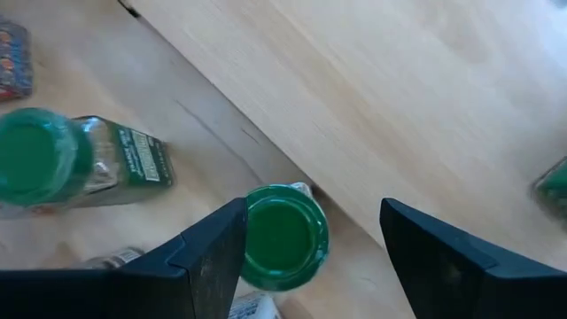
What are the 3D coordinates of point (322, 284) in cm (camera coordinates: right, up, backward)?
(2.7, -9.5, -22.0)

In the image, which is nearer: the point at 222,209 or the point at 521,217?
the point at 222,209

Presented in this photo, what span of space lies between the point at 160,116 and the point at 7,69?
122 mm

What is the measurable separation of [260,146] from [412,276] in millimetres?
166

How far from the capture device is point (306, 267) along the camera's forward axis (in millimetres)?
133

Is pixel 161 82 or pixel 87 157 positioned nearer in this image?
pixel 87 157

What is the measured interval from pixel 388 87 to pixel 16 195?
207 mm

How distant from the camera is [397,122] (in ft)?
0.607

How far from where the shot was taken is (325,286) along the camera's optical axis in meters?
0.219

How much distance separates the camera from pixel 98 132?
150mm

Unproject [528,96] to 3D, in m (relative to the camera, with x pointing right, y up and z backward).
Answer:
(0.156, 0.042, -0.183)

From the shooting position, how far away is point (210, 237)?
72 millimetres

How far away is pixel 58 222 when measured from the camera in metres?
0.232

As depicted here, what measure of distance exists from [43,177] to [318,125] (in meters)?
0.145

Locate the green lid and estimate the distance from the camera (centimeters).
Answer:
(283, 236), 13.3 centimeters

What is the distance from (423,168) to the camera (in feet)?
0.595

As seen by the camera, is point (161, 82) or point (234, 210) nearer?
point (234, 210)

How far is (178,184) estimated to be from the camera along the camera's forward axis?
9.10 inches
